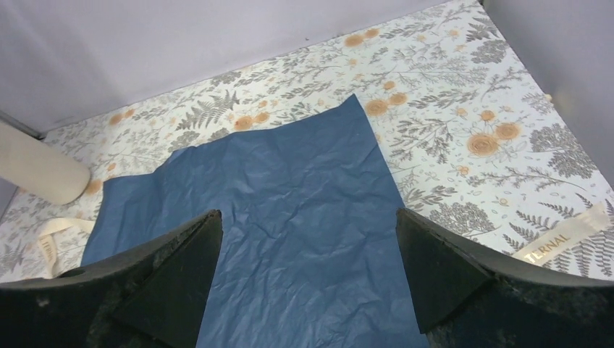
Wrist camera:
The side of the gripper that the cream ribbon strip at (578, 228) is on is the right.
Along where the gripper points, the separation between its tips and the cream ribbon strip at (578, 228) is 10.5 centimetres.
